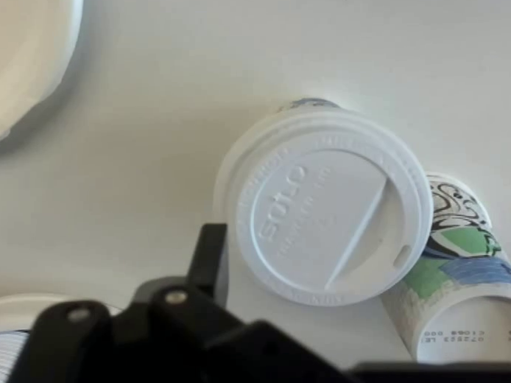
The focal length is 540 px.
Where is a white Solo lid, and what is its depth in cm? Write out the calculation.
Position in the image: (322, 199)
Endpoints: (262, 121), (388, 286)
Apparent span = sqrt((388 - 262)^2 + (286 - 121)^2) = 208 px
True span ≈ 8.7 cm
Distance from the camera = focal length * true span / apparent span = 540 * 8.7 / 208 = 22.6 cm
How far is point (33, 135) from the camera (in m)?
0.345
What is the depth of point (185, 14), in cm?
31.6
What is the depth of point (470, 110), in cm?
33.2
